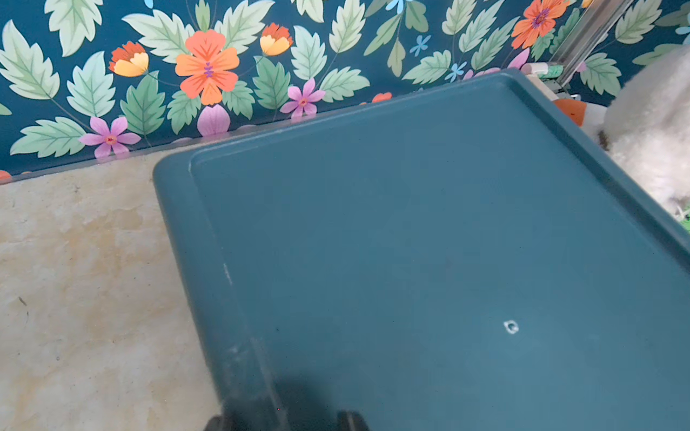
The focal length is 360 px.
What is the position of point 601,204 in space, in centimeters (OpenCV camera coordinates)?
(10.5, -0.4, 17.1)

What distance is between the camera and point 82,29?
30.8 cm

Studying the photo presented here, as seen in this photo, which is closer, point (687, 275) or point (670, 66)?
point (687, 275)

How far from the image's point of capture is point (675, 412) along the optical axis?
0.128m

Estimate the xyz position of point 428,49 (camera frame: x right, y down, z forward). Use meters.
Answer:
(0.110, -0.216, 0.538)

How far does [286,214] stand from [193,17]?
31.4 centimetres

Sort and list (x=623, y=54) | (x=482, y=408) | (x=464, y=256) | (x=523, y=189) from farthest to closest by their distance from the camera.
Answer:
(x=623, y=54) > (x=523, y=189) > (x=464, y=256) > (x=482, y=408)

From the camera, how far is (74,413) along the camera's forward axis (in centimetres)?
23.8

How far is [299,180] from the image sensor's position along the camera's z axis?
0.141 m

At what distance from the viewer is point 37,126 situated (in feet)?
1.119

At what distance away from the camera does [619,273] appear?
15.3cm

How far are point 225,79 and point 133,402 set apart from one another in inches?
12.96

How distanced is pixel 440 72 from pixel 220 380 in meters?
0.575

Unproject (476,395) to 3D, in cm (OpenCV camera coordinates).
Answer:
(3.8, 5.1, 11.5)

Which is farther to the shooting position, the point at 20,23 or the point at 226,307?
the point at 20,23

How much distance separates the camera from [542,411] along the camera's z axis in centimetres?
11.8

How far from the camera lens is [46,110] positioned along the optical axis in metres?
0.337

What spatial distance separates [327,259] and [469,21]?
1.689 feet

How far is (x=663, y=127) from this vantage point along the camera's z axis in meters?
0.320

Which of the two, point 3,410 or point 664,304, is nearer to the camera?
point 664,304

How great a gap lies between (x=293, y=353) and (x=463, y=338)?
2.22 inches

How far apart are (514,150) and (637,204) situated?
50 millimetres

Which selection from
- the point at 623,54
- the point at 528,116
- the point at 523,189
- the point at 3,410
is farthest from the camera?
the point at 623,54
